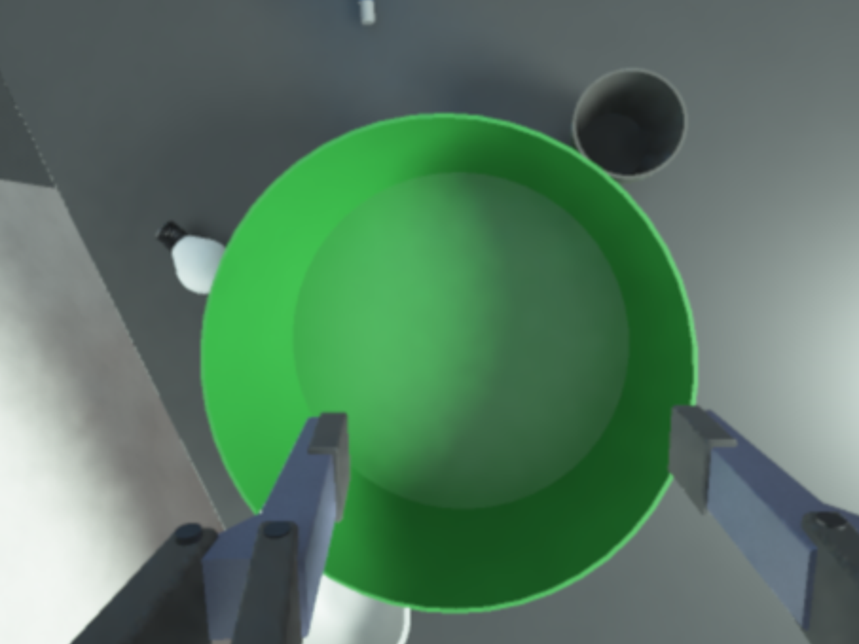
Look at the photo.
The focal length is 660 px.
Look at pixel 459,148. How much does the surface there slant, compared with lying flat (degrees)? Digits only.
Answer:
80
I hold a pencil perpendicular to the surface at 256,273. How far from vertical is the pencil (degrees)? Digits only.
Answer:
84
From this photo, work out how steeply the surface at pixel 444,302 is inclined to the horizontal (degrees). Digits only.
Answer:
0
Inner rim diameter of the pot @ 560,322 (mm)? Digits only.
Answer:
245
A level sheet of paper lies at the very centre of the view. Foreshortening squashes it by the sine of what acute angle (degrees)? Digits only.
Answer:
81
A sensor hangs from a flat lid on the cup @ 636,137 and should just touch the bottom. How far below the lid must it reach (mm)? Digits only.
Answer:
70
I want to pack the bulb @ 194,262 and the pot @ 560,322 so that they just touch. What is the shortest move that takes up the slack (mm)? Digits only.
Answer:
40
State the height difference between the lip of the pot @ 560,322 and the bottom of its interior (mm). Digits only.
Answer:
99
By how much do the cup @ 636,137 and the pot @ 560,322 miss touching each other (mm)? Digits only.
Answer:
5
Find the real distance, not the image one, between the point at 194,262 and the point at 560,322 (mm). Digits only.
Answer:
237
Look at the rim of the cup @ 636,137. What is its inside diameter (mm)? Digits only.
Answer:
55
